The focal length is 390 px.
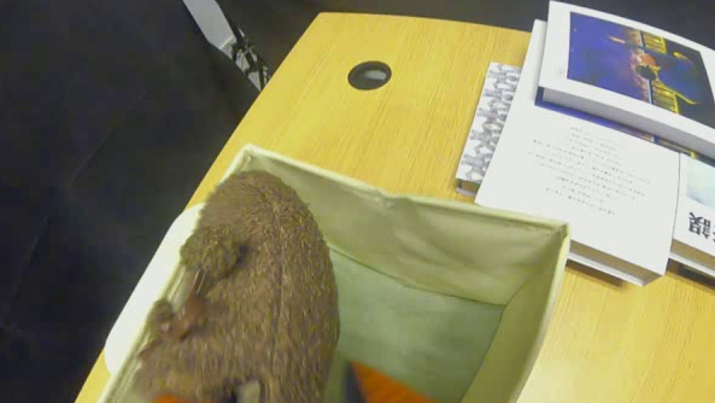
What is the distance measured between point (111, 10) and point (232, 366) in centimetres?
74.4

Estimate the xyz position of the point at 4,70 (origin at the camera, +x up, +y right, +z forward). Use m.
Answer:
(0.253, -0.548, 0.409)

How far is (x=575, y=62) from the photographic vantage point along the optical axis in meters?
0.299

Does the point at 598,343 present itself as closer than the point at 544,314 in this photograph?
No

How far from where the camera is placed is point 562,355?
27.7cm

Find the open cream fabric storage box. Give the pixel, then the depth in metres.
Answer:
(462,215), 0.200 metres

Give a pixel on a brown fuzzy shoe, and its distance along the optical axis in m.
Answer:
(263, 305), 0.128 m

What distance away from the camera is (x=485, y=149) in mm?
339

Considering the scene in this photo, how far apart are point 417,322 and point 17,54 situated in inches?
28.12

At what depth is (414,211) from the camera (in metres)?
0.217

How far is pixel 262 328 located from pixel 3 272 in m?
0.725

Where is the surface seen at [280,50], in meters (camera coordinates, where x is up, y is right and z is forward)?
(0.366, -0.151, 0.764)

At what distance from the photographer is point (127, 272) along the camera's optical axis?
779 mm

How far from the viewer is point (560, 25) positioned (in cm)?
32.4

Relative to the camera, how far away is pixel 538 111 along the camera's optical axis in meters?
0.312

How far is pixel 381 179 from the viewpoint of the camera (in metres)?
0.409

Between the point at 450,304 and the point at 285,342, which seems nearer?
the point at 285,342

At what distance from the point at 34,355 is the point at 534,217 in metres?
0.947

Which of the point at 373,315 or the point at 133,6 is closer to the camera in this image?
the point at 373,315

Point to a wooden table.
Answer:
(631, 366)
